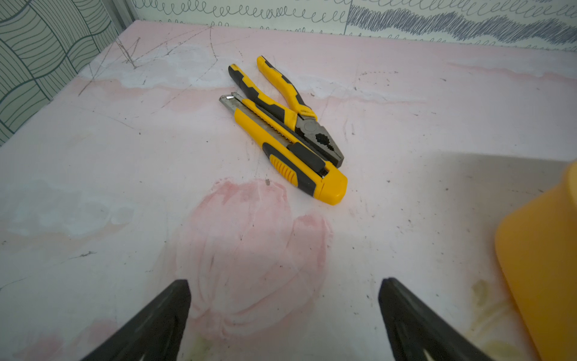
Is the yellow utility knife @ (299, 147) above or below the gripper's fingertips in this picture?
above
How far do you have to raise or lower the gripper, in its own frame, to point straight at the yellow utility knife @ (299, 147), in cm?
up: 3.0
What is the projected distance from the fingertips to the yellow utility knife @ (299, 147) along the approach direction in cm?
10.2
